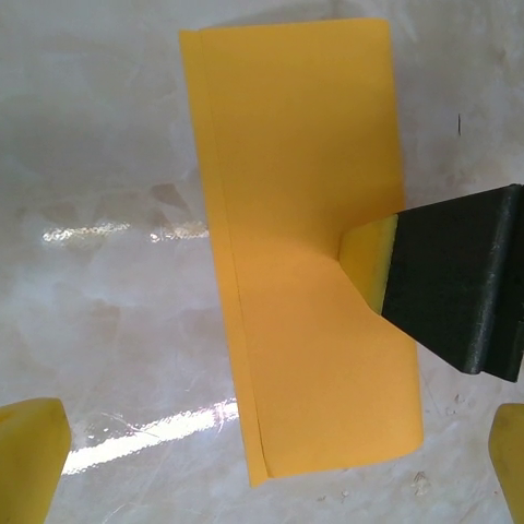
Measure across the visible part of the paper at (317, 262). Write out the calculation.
True size ≈ 21.2 cm
Edges: (283, 25), (348, 466)
Apparent size = sqrt((348 - 283)^2 + (466 - 25)^2) = 446 px
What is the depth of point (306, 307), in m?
0.198
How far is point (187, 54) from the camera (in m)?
0.156
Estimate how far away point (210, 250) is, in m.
0.169
